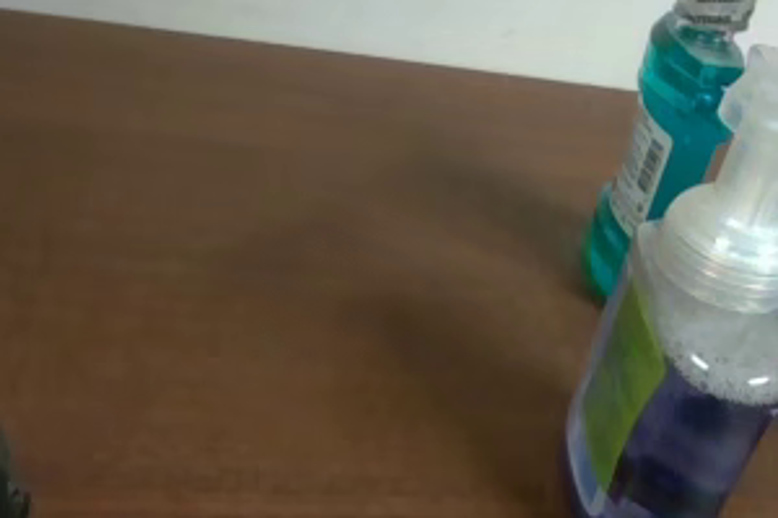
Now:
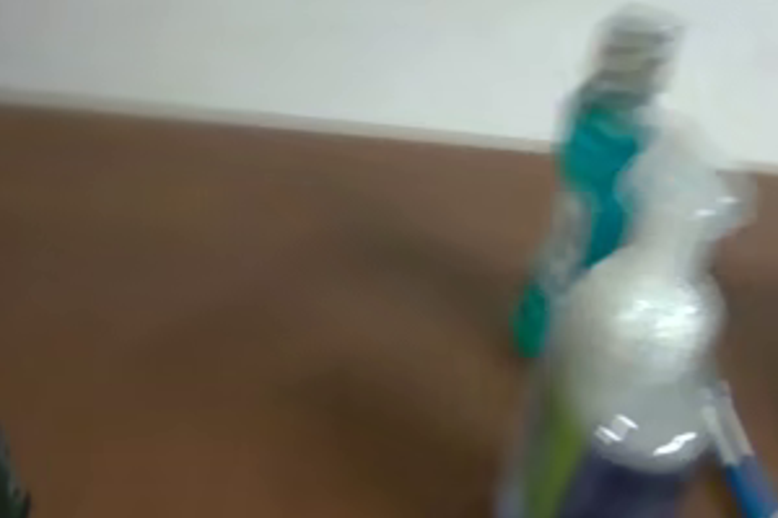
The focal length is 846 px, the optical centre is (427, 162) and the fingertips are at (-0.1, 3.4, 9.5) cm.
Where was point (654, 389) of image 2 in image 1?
[745, 321]
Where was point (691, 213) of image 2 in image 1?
out of view
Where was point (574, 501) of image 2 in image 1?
[642, 437]
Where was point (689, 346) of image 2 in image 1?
out of view
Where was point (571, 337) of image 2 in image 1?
[654, 266]
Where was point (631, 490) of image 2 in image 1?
[703, 429]
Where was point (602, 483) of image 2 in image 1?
[673, 420]
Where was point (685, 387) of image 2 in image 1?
out of view
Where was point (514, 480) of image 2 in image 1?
[579, 413]
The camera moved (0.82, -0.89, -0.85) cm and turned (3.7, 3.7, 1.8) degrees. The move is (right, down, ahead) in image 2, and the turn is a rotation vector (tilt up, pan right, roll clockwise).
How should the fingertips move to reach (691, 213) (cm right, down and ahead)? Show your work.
In image 1: out of view, so can't triangulate
Depth by eye ~ 24.0 cm
Right of the camera = (x - centre x) * depth / focal length = (691 - 427) * 24.0 / 846 = 7.5 cm
Down from the camera = (y - centre y) * depth / focal length = (213 - 162) * 24.0 / 846 = 1.4 cm
Offset = (right, down, depth) - fingertips = (7.5, 1.4, 24.0) - (-0.1, 3.4, 9.5) = (7.6, -2.0, 14.5) cm
Between the fingers? no
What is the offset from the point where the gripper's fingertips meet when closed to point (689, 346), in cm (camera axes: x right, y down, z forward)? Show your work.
In image 1: out of view, so can't triangulate
Depth by eye ~ 24.9 cm
Right of the camera = (x - centre x) * depth / focal length = (689 - 427) * 24.9 / 846 = 7.7 cm
Down from the camera = (y - centre y) * depth / focal length = (346 - 162) * 24.9 / 846 = 5.4 cm
Offset = (right, down, depth) - fingertips = (7.7, 5.4, 24.9) - (-0.1, 3.4, 9.5) = (7.8, 2.0, 15.4) cm
Between the fingers? no
